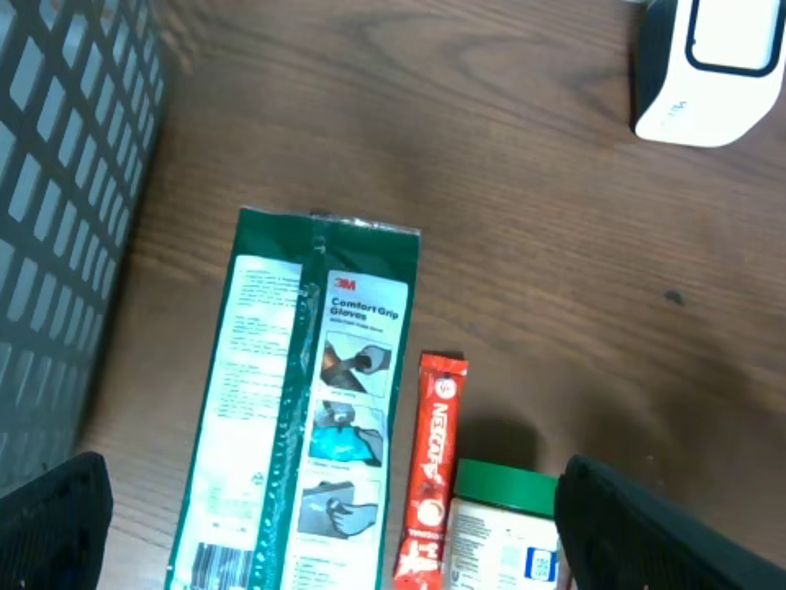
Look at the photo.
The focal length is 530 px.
Seen from the reverse side of a transparent slide of this photo, which side of the red packet seen at x=444, y=371 is the green glove pack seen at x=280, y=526 on: right or left?

right

After giving the photo a quarter turn to the left, is the gripper below or above the green-lidded jar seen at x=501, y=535?

below

Which side of the green-lidded jar is the green glove pack on, right or left?

left

If you slide a sheet of paper up over the printed photo from its bottom edge, which of the green-lidded jar or the red packet seen at x=444, y=371 gets hidden first?

the green-lidded jar

If objects in the photo were listed from top to bottom, which of the green-lidded jar or the red packet seen at x=444, y=371 would come later?

the green-lidded jar

